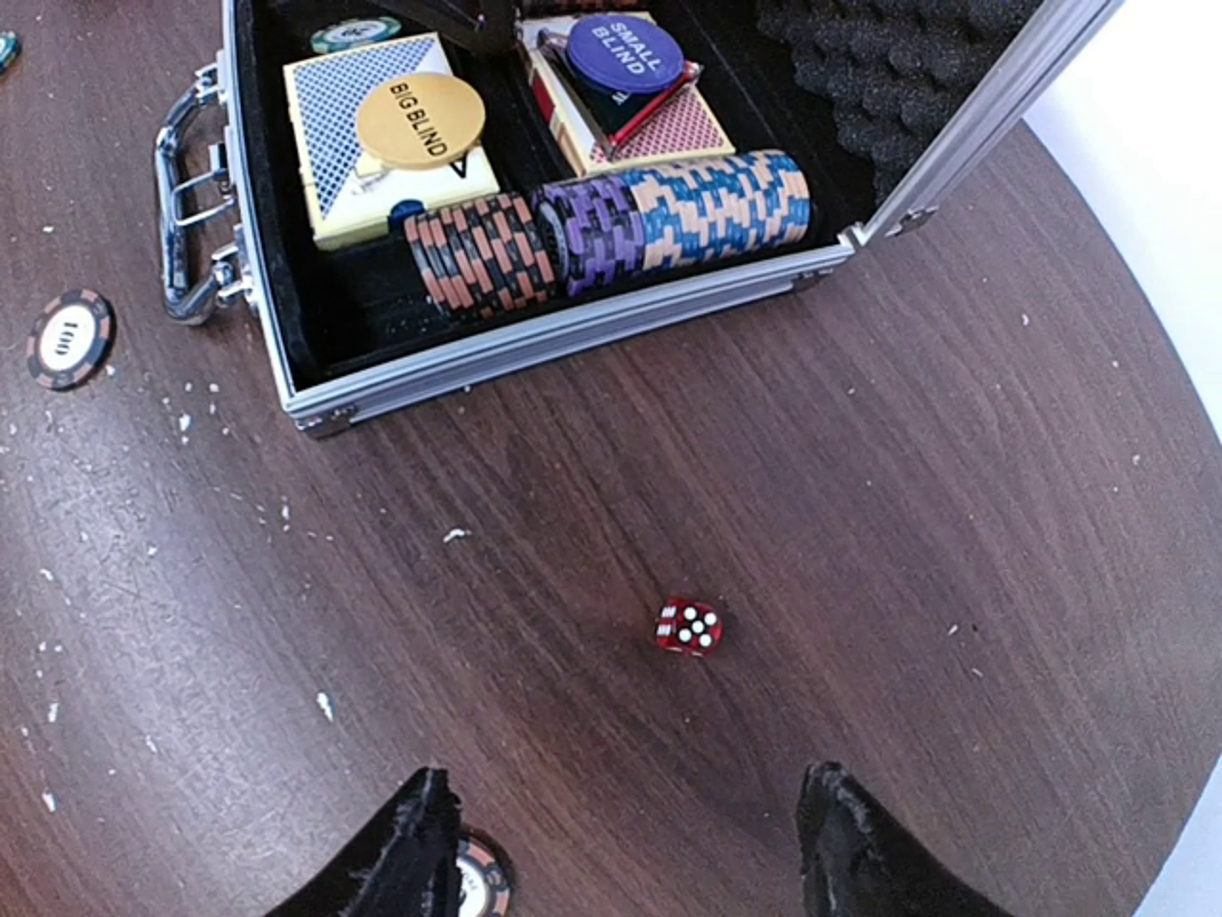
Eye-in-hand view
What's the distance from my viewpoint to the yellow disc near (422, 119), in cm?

20 centimetres.

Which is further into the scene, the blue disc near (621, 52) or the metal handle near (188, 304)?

The blue disc.

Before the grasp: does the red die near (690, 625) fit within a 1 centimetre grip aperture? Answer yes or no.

No.

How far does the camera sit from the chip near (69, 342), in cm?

17 centimetres.

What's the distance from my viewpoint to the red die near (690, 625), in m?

0.20 metres.

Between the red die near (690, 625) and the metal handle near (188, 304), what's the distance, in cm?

20 centimetres.

